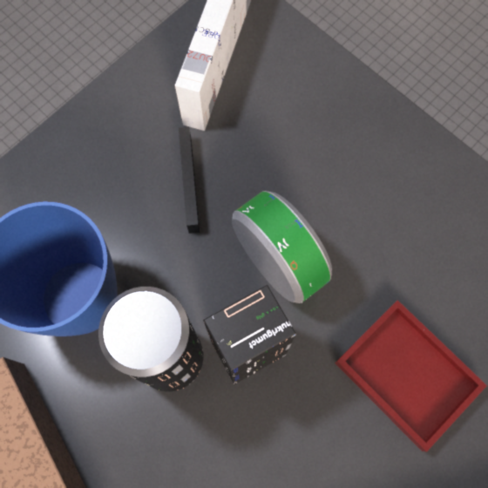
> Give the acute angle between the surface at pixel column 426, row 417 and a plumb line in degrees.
approximately 90°
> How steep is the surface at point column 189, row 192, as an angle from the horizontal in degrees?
approximately 1°
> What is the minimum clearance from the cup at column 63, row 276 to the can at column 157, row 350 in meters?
approximately 0.018 m
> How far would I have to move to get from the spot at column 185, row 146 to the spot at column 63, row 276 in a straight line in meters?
approximately 0.146 m
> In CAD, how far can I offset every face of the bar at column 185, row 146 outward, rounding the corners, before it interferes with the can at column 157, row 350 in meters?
approximately 0.077 m
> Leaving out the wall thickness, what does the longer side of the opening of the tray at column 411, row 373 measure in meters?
approximately 0.082 m
